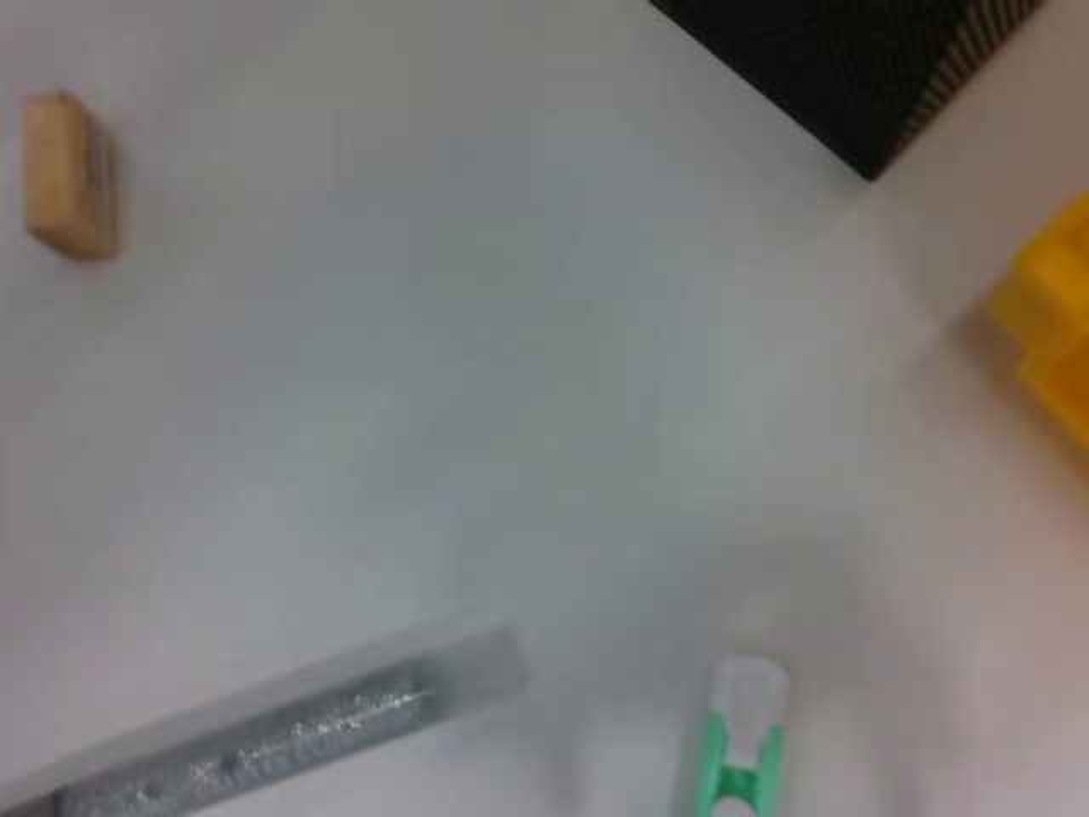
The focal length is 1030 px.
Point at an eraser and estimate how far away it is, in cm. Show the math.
Pixel: (74, 176)
Edges: (69, 94), (72, 257)
Size in pixels = sqrt((72 - 69)^2 + (257 - 94)^2) = 163 px
Real size ≈ 3.6 cm
Distance = focal length * real size / size in pixels = 1030 * 3.6 / 163 = 22.7 cm
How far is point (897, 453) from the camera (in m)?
0.222
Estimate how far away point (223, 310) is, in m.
0.240
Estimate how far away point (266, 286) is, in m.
0.241
